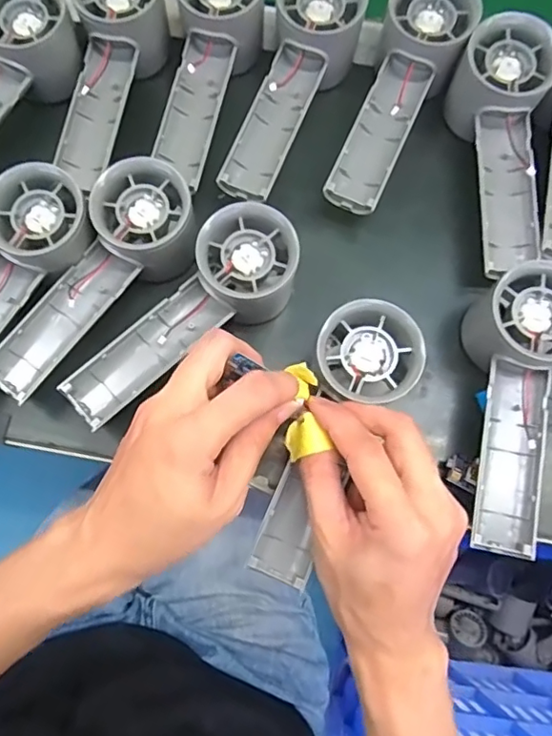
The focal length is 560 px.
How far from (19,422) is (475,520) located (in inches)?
10.77

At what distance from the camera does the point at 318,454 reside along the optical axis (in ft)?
0.920

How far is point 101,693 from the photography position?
38.0 cm

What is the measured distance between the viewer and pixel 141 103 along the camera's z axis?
0.395m

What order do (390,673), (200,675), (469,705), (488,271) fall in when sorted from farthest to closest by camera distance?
(469,705) > (200,675) > (488,271) > (390,673)

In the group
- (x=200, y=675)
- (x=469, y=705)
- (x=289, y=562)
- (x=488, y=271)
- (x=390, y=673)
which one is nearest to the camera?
(x=390, y=673)

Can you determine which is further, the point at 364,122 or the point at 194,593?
the point at 194,593

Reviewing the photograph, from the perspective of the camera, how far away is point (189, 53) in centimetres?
36.3

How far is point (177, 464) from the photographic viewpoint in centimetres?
24.4

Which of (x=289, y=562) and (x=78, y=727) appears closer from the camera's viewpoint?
(x=289, y=562)

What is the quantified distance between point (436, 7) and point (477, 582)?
0.727 metres

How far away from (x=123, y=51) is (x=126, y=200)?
0.117 m

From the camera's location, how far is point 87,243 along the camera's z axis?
328 mm

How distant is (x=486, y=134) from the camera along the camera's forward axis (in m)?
0.362

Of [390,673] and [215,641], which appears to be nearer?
[390,673]

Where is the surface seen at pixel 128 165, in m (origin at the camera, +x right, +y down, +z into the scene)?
(-0.087, -0.119, 0.321)

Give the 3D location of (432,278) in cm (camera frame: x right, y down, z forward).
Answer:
(10.3, -5.9, 37.1)

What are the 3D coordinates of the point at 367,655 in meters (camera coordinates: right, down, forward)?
(0.045, 0.141, 0.277)

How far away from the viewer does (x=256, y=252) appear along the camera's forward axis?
1.056ft

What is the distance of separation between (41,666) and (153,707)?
3.33 inches

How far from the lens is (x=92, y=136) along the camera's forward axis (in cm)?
36.0

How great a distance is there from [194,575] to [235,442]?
238mm

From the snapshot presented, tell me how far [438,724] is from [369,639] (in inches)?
2.41
